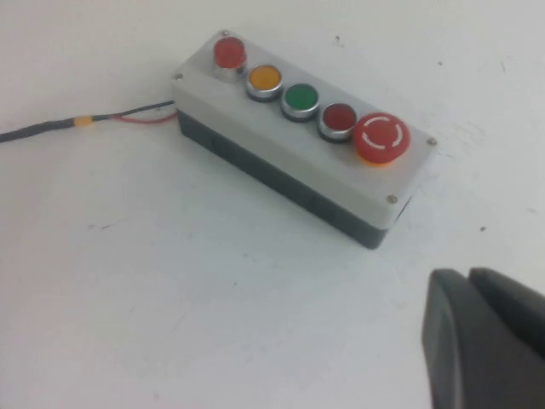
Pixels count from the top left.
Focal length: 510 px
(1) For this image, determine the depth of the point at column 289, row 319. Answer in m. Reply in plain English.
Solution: It's 0.37 m away.
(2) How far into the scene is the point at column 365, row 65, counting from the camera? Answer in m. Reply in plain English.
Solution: Around 0.50 m.
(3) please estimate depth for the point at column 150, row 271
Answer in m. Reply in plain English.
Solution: Around 0.39 m.
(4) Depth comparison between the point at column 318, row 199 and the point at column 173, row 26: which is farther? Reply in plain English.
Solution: Probably the point at column 173, row 26.
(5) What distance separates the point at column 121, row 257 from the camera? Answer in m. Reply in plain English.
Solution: Somewhere near 0.40 m.
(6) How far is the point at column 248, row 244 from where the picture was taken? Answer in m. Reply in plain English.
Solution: Estimated at 0.40 m.
